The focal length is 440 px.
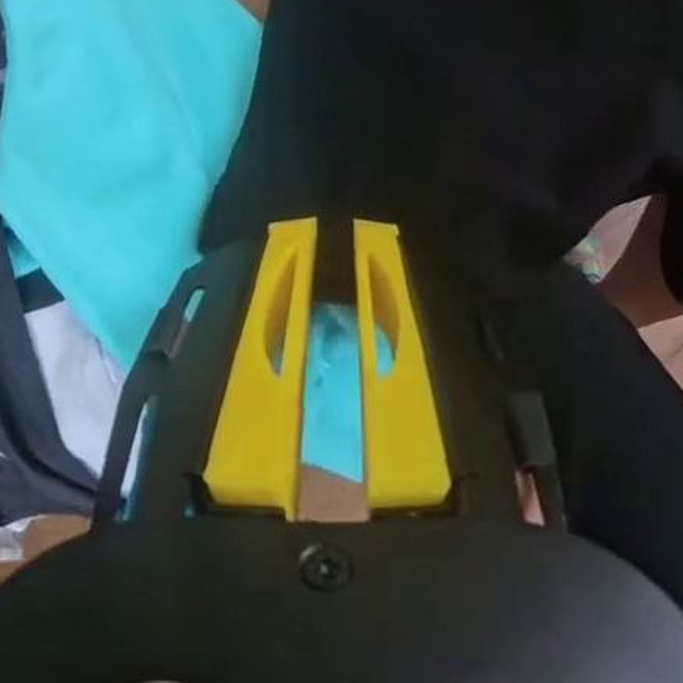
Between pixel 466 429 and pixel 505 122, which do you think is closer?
pixel 466 429

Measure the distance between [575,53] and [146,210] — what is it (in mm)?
271

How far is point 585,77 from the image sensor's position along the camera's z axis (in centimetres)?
21.1

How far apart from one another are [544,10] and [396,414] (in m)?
0.297

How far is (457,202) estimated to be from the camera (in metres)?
0.210

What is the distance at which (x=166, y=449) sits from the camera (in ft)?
0.238

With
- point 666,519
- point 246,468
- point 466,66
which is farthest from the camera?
point 466,66

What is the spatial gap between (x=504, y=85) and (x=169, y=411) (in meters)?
0.246

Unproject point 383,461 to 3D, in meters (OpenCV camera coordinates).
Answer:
(0.007, 0.020, 0.072)

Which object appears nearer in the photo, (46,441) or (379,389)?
(379,389)

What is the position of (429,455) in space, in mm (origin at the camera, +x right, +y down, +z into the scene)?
(14, 19, 73)

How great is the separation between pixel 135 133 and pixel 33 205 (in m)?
0.065

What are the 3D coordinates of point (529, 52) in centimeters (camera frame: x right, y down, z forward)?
(11.9, -17.2, 21.7)

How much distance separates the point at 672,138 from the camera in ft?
0.668

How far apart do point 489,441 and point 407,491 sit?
0.055 feet

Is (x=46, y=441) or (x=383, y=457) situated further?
(x=46, y=441)

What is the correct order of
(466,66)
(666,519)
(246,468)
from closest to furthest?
(246,468) < (666,519) < (466,66)

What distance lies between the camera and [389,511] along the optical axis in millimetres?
69

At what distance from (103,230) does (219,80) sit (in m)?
0.137

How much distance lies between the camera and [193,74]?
0.775 feet

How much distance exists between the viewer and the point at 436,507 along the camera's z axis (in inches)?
2.72

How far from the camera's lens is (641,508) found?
18.3 centimetres

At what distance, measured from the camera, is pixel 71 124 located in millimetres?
186
